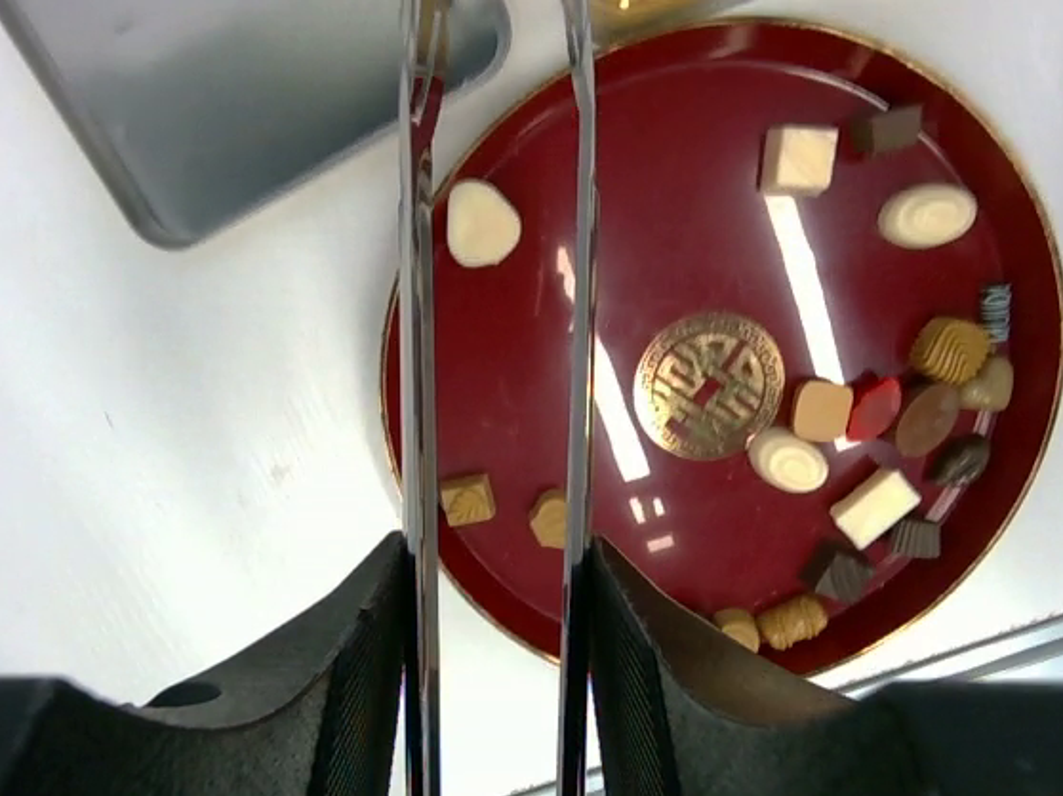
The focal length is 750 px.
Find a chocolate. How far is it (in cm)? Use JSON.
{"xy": [961, 461], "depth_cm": 35.0}
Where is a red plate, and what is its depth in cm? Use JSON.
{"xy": [694, 246], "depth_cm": 33.4}
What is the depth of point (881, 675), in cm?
39.9
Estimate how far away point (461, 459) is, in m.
0.362
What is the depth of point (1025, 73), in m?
0.317
